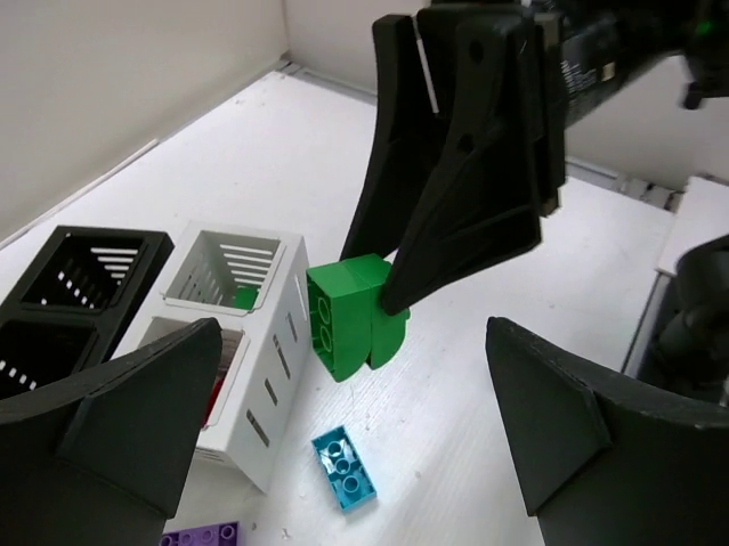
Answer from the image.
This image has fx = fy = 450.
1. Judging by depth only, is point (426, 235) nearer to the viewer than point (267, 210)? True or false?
true
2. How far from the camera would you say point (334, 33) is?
80 cm
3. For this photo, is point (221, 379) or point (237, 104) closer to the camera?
point (221, 379)
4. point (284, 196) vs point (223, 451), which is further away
point (284, 196)
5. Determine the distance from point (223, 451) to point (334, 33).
75 cm
